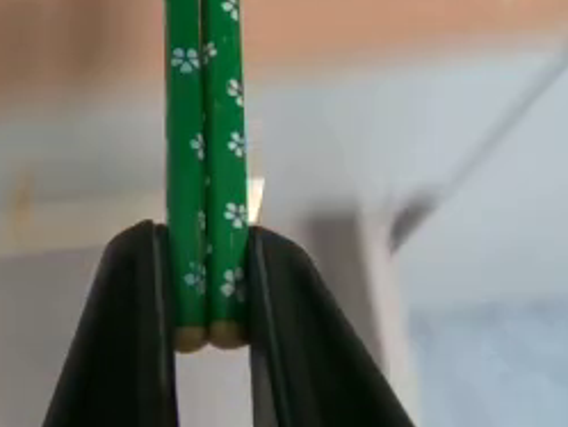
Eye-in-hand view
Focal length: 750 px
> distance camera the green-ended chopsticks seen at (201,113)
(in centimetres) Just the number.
15
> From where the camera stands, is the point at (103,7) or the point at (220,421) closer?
point at (103,7)
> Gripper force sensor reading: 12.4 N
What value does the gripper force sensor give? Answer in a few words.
12.4 N
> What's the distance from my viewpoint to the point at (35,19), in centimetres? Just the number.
26
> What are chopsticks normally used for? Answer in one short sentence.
They are used for picking up food and eating it.
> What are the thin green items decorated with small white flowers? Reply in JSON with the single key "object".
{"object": "chopsticks"}
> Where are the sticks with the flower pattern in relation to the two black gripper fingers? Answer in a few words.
Between the two fingers
